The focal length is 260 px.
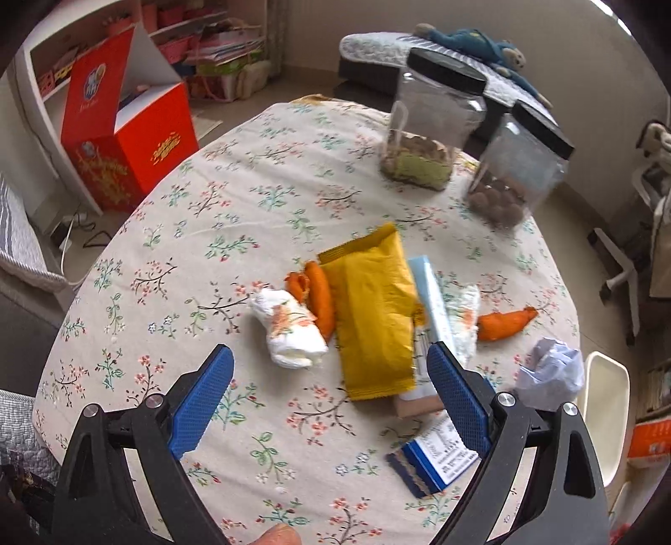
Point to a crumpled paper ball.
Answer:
[548,373]

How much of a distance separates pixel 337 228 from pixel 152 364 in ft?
0.721

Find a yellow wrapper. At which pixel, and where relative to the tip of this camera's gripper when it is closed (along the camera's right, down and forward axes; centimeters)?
(370, 310), offset (2.9, -1.1, 5.3)

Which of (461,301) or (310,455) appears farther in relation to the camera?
(461,301)

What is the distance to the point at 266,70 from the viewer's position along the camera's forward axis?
0.865 metres

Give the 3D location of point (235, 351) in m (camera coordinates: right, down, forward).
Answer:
(-0.076, 0.059, 0.192)

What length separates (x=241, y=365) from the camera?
18.8 centimetres

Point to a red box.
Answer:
(126,121)

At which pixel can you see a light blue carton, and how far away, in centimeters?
[431, 302], 17.6 centimeters

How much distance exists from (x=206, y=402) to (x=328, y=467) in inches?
5.15

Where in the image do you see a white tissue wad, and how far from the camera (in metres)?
[289,330], 0.168 metres

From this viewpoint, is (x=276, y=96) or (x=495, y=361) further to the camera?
(x=276, y=96)

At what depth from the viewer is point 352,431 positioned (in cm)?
17.3

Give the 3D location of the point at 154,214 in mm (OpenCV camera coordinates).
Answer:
(-207, -74, 248)

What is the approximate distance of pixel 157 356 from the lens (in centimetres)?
18.0

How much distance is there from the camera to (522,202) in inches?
9.79

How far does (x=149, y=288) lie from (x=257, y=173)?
0.183 metres

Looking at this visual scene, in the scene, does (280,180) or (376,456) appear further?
(280,180)

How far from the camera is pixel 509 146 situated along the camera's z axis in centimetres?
20.5

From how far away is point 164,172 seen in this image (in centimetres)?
52.6

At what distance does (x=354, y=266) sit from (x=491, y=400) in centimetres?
15.2

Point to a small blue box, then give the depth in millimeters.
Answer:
(435,457), 148 millimeters

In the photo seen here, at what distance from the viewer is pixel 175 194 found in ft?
0.868
